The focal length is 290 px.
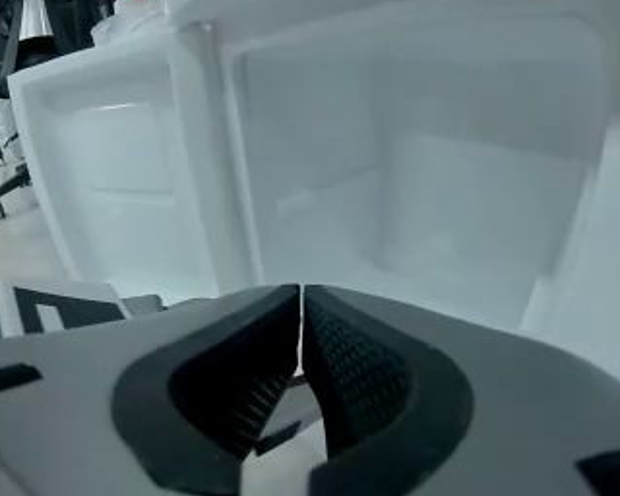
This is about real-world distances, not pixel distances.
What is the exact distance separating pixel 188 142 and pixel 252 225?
0.10 meters

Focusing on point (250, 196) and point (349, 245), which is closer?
point (250, 196)

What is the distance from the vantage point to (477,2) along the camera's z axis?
153mm

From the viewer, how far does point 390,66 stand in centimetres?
24.4

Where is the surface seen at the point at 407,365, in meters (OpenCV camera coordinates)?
(0.023, 0.029, 0.070)

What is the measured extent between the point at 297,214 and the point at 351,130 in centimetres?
10.7

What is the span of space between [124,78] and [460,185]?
0.36 meters

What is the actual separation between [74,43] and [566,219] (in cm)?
122.2

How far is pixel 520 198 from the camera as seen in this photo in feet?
0.76

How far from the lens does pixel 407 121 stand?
0.897 ft

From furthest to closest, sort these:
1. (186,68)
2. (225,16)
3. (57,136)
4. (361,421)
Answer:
1. (57,136)
2. (186,68)
3. (225,16)
4. (361,421)

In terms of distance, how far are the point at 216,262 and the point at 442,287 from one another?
263 millimetres

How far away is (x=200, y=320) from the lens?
8.5cm

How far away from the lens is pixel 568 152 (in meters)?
0.18

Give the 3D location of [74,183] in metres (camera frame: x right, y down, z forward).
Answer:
(-0.331, -0.069, 0.342)

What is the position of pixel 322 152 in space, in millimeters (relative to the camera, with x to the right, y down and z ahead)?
(13, -97, 288)

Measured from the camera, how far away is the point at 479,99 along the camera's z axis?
0.694 ft

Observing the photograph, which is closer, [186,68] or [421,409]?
[421,409]

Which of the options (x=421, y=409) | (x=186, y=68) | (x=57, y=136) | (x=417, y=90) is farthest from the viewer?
(x=57, y=136)

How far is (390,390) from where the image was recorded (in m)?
0.08

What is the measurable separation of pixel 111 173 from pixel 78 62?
0.467ft

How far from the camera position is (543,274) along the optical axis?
245 millimetres
